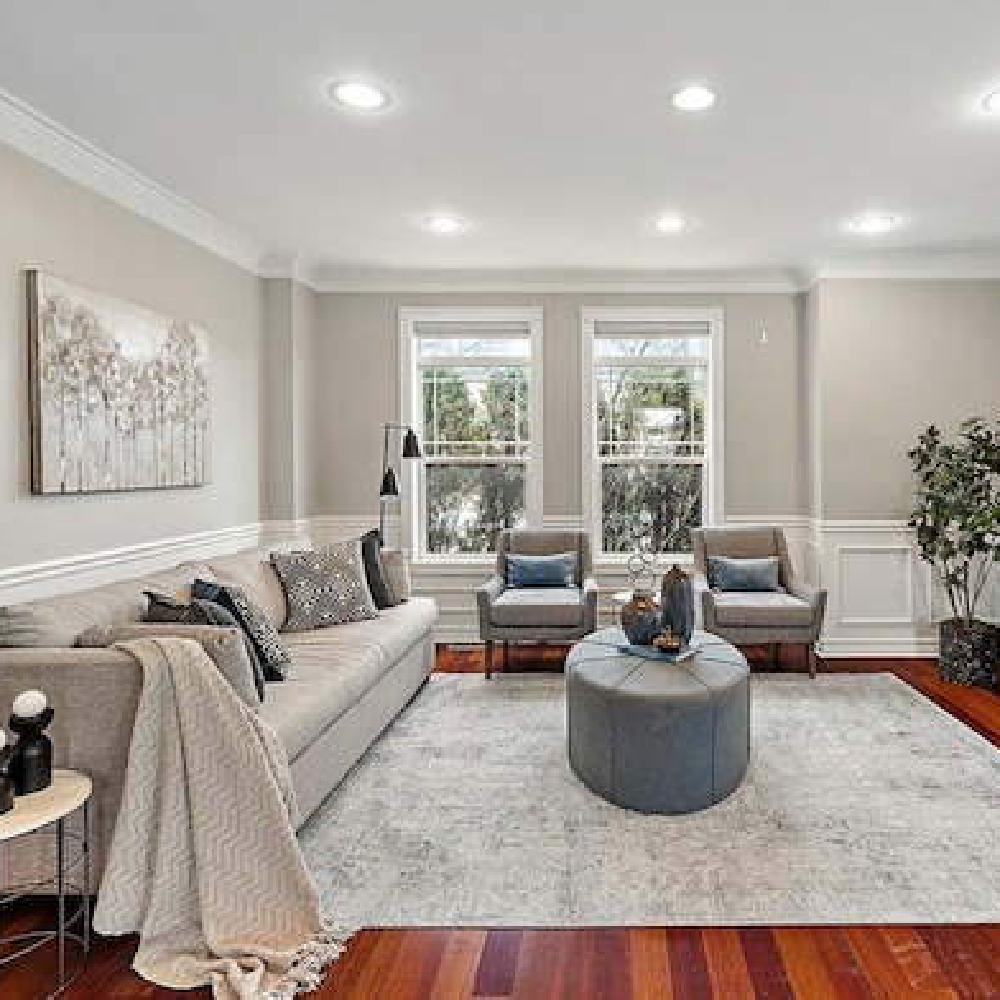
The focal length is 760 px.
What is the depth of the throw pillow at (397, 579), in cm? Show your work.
Endpoints: (390, 547), (400, 604)
Actual size ≈ 33.9 cm
Size in pixels = √((400 − 390)² + (604 − 547)²) = 58 px
Depth = focal length × actual size ÷ size in pixels = 760 × 33.9 ÷ 58 = 444.2 cm
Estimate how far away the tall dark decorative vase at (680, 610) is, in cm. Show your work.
Endpoints: (678, 564), (680, 647)
Actual size ≈ 37.0 cm
Size in pixels = √((680 − 678)² + (647 − 564)²) = 83 px
Depth = focal length × actual size ÷ size in pixels = 760 × 37.0 ÷ 83 = 338.8 cm
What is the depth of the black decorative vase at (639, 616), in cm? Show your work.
Endpoints: (639, 591), (639, 645)
Actual size ≈ 24.5 cm
Size in pixels = 645 − 591 = 54 px
Depth = focal length × actual size ÷ size in pixels = 760 × 24.5 ÷ 54 = 344.8 cm
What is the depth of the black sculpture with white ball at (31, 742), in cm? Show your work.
Endpoints: (31, 689), (31, 794)
Actual size ≈ 27.5 cm
Size in pixels = 794 − 689 = 105 px
Depth = focal length × actual size ÷ size in pixels = 760 × 27.5 ÷ 105 = 199.0 cm
